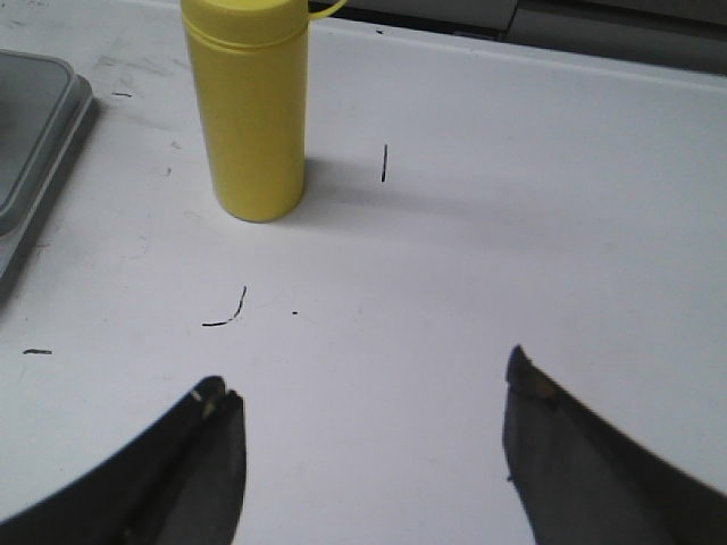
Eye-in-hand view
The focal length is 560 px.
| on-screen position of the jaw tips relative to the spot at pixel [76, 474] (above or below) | Above. |
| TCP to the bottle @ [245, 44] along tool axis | 0.18 metres. |
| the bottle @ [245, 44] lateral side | Left. |
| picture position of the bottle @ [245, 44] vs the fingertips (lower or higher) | Higher. |
